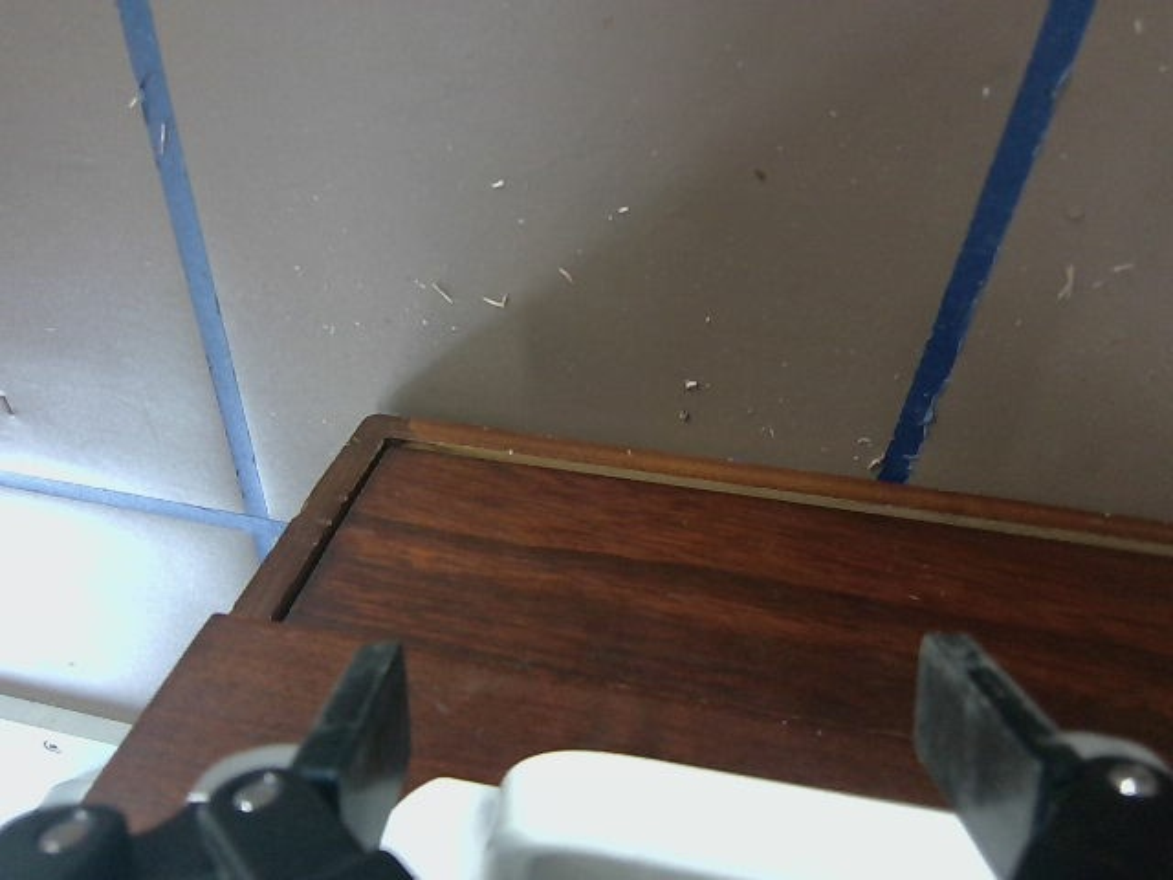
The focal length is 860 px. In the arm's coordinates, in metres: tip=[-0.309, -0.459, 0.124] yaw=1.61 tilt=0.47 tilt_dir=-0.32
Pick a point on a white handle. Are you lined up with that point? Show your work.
White handle: pixel (734, 814)
Going straight down, the gripper lands at: (720, 315)
Error right in the image ≈ 0.016 m
Error up in the image ≈ -0.044 m
Image right, in the arm's axes = (cos(yaw), sin(yaw)) = (cos(1.61), sin(1.61)) = (-0.039, 0.999)
Image up, in the arm's axes = (-sin(yaw), cos(yaw)) = (-0.999, -0.039)
Move = error right × image right + error up × image up = 0.016 × (-0.039, 0.999) + (-0.044) × (-0.999, -0.039) = (0.043, 0.018) m
Goal = tip + move = (-0.309, -0.459) + (0.043, 0.018) = (-0.266, -0.441) m
Length of the move = √(0.043² + 0.018²) = 0.047 m
Lined up (within 0.02 m)? 0.047 ≥ 0.02, so no
